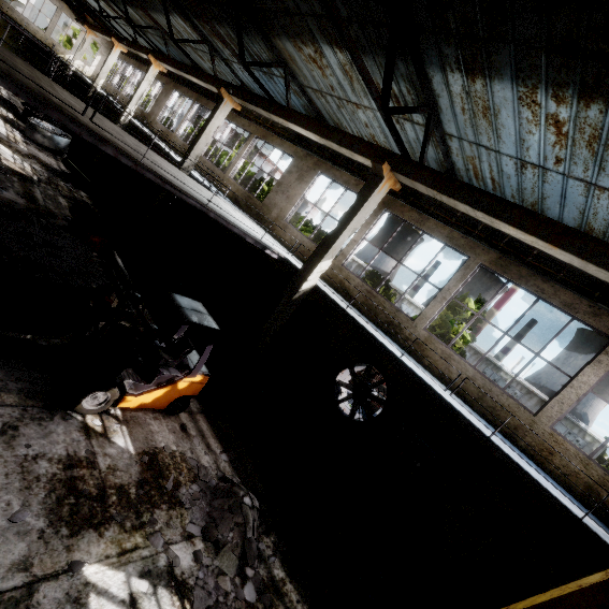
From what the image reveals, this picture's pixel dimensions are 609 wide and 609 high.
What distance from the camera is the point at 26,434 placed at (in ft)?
16.8

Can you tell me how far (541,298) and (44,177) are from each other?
19.7 m

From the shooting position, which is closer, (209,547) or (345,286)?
(209,547)

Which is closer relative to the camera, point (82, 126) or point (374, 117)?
point (82, 126)

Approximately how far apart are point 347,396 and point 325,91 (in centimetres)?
1111

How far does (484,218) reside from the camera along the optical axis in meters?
8.12

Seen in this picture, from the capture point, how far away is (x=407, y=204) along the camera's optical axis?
12.5m

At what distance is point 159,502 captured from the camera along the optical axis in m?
5.61

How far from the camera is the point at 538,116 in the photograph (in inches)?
279

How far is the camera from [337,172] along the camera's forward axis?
1488 centimetres

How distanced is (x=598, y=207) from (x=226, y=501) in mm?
10260

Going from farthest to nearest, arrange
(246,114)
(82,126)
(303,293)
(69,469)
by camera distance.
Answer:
(246,114)
(303,293)
(82,126)
(69,469)

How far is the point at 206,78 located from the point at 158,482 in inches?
713

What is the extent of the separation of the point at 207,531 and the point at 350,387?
23.1 feet

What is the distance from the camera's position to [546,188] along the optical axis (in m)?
8.84

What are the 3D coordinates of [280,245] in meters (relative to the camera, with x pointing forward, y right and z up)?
(15.06, -1.05, 2.53)

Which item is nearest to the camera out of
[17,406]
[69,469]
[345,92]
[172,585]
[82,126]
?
[172,585]

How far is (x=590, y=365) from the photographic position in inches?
335

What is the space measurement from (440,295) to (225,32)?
14.2m

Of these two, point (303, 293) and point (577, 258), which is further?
point (303, 293)

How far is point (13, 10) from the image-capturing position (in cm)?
3181

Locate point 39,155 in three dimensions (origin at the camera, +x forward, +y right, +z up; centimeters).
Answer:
(1759, -1349, 753)

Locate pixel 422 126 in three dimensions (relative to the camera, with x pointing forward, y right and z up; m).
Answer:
(10.40, 3.45, 5.19)
